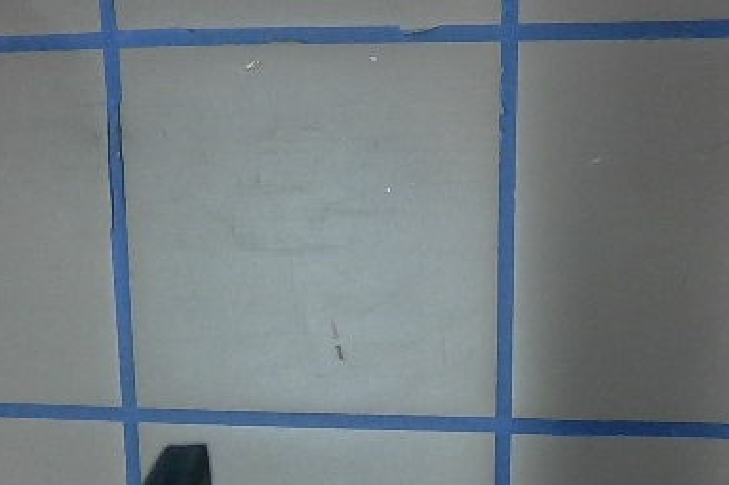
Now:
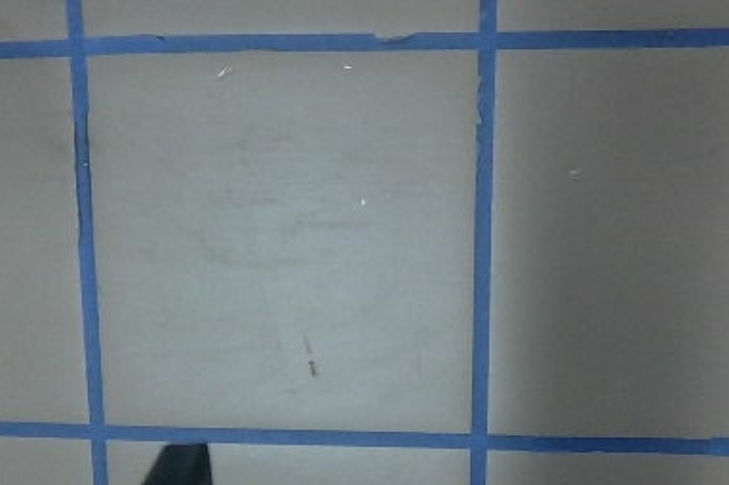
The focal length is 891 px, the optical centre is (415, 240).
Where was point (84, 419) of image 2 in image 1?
[116, 402]
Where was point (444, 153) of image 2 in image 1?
[468, 142]
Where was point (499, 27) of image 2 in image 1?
[520, 19]
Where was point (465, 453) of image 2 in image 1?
[490, 436]
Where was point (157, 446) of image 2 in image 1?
[186, 429]
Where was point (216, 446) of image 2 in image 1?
[245, 429]
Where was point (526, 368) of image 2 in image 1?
[548, 352]
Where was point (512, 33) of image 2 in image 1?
[533, 24]
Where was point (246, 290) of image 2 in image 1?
[274, 276]
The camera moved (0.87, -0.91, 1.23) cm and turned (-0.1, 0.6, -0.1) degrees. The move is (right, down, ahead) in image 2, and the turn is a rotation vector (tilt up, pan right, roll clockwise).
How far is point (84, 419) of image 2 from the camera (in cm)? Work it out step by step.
In image 1: (116, 402)
Lens distortion: small
With the camera's turn undone = (116, 402) rotated by (0.1, -0.6, 0.1) degrees = (105, 400)
Disparity in x = 105 − 84 = 21 px
Pixels from centre = 105 − 415 = -310 px
Depth = (focal length × move right − pixels from centre × move ahead) ÷ disparity = (891 × 0.87 − (-310) × 1.23) ÷ 21 = (775.17 − (-381.3)) ÷ 21 = 1156.47 ÷ 21 = 55.1 cm
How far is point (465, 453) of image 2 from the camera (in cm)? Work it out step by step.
In image 1: (490, 436)
Lens distortion: small
With the camera's turn undone = (490, 436) rotated by (0.1, -0.6, 0.1) degrees = (480, 434)
Disparity in y = 434 − 453 = -19 px
Pixels from centre = 434 − 240 = 194 px
Depth = (focal length × move down − pixels from centre × move ahead) ÷ disparity = (891 × (-0.91) − 194 × 1.23) ÷ (-19) = (-810.81 − 238.62) ÷ (-19) = -1049.43 ÷ (-19) = 55.2 cm
